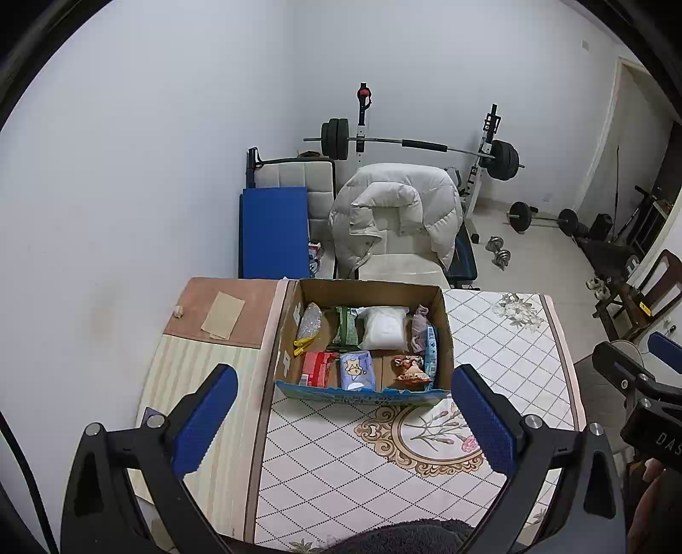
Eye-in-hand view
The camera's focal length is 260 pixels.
Measured from the camera, is pixel <314, 484> farther than pixel <417, 217>? Write 1 for yes and 0 for no.
0

From the camera's viewpoint, is pixel <291, 163> closer in than pixel <344, 431>? Write 1 for yes and 0 for no.
0

Compared with pixel <205, 421>, is pixel <225, 214> closer to the camera? Write 1 for yes and 0 for no.
0

How far off is pixel <359, 234> from whoever took this picture? Answer in a sentence.
It's about 107.8 cm away.

